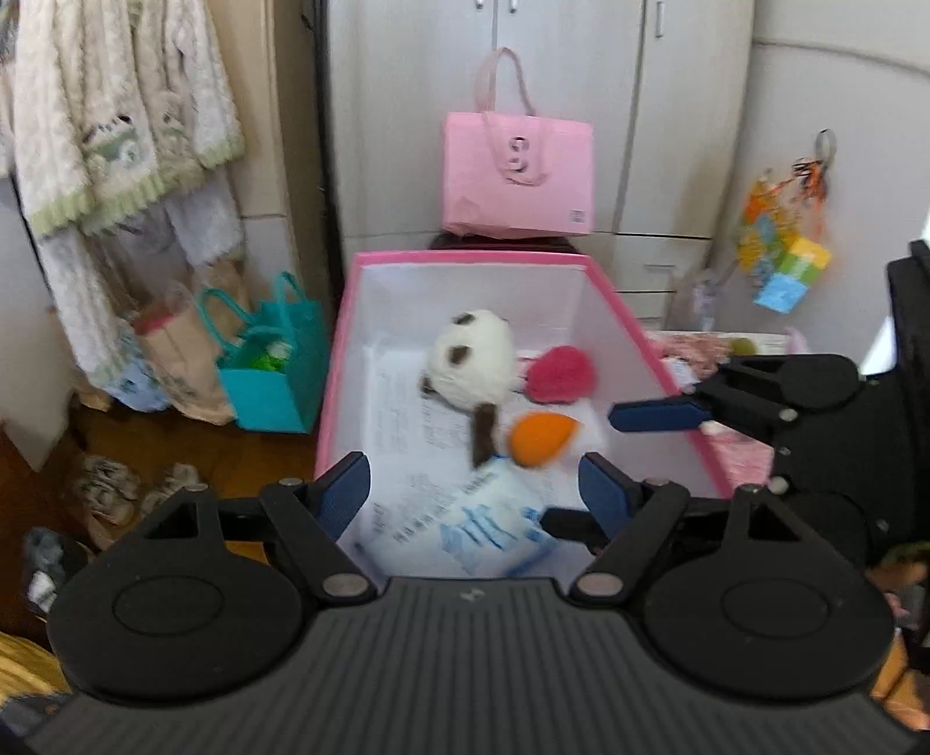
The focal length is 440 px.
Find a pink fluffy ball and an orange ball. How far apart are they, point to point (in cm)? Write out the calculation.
Pink fluffy ball: at (561, 375), depth ≈ 36.3 cm
Orange ball: at (544, 439), depth ≈ 30.4 cm
Offset across the image ≈ 5.0 cm
Depth offset = 36.3 − 30.4 = 5.9 cm
Total distance = √(offset across the image² + depth offset²) = √(5.0² + 5.9²) = 7.7 cm
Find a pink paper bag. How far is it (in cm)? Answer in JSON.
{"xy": [518, 175], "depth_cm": 84.4}
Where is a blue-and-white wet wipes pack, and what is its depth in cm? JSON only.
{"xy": [494, 532], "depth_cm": 25.4}
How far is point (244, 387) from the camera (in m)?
0.85
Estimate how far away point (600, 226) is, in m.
1.07
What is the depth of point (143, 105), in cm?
53.5
